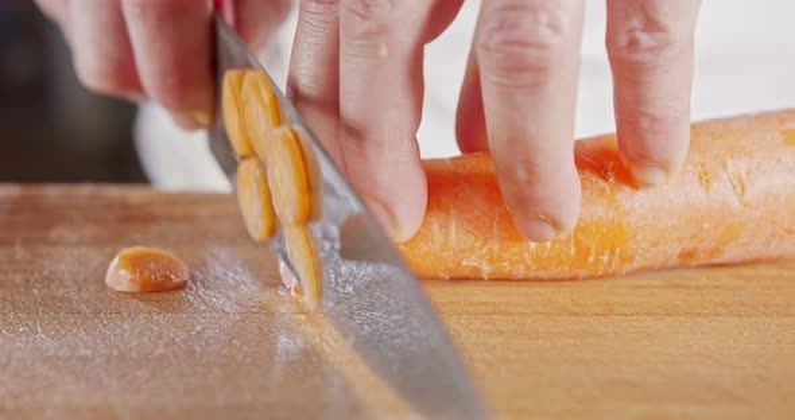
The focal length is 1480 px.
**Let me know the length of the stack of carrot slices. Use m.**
0.050 m

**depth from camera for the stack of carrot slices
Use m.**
0.293 m

